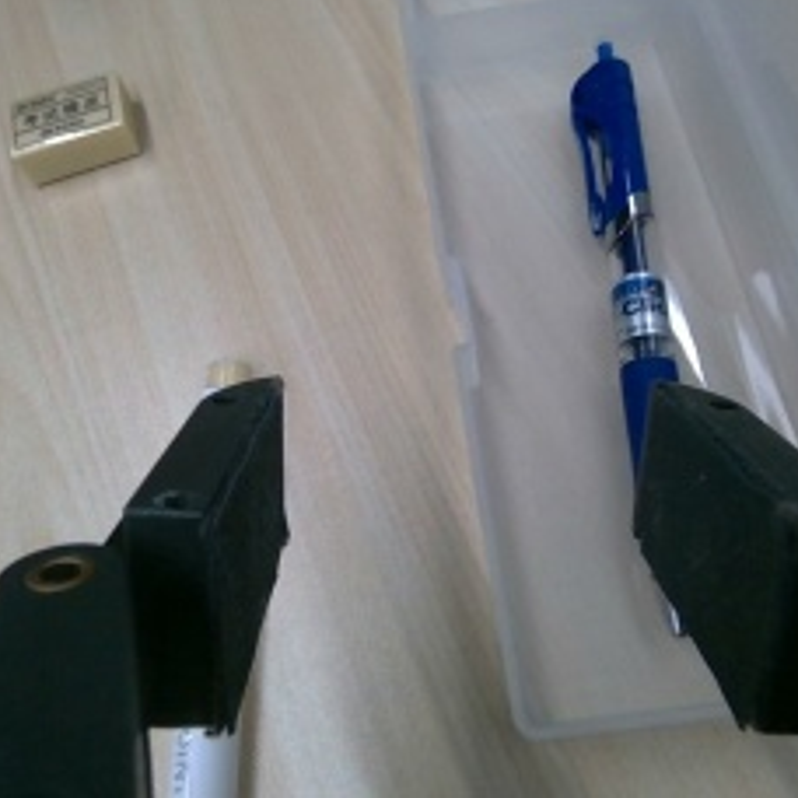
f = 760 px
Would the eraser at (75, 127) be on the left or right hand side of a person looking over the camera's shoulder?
left

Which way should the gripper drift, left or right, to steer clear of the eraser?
right

